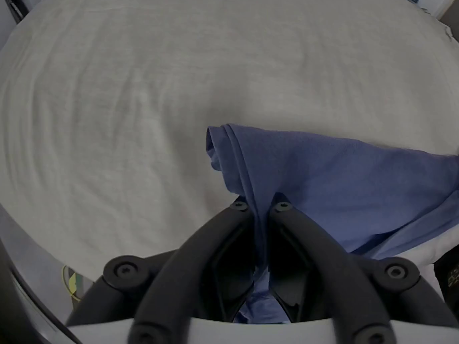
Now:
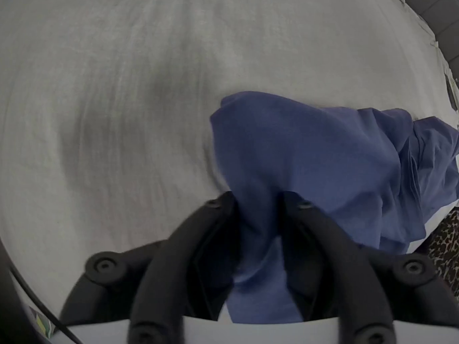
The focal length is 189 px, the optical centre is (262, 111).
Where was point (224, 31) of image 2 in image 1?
[367, 105]
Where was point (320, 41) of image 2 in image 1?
[407, 104]
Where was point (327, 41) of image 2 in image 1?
[410, 103]
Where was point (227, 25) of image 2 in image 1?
[368, 100]
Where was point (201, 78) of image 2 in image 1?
[366, 135]
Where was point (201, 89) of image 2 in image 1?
[367, 141]
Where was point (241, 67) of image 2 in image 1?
[379, 128]
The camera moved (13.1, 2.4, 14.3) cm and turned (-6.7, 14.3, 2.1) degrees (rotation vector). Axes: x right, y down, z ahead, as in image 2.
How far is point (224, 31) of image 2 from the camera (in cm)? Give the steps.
Same point in image 1: (367, 105)
Lens distortion: too large to triangulate
Estimated depth ~ 16.1 cm
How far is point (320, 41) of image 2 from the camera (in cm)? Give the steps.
Same point in image 1: (407, 104)
Lens distortion: too large to triangulate
Estimated depth ~ 21.4 cm
